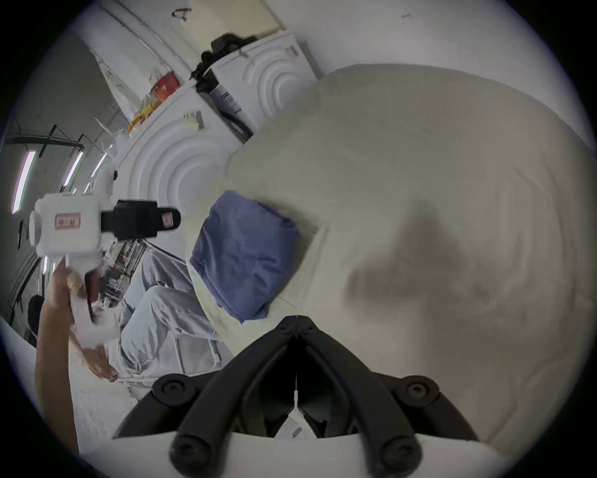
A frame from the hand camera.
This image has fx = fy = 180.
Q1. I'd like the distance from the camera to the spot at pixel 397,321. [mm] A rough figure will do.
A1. 146 millimetres

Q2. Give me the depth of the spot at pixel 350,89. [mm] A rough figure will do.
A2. 422 millimetres

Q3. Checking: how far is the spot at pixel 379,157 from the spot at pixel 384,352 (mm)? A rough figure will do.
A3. 265 millimetres

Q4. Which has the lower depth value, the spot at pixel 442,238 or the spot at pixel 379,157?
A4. The spot at pixel 442,238

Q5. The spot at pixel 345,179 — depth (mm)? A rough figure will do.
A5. 255 millimetres

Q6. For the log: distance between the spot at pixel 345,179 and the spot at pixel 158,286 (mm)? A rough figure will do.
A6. 652 millimetres

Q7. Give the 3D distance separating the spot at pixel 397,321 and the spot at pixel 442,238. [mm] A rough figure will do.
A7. 104 millimetres

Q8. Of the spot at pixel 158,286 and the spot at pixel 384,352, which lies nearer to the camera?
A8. The spot at pixel 384,352

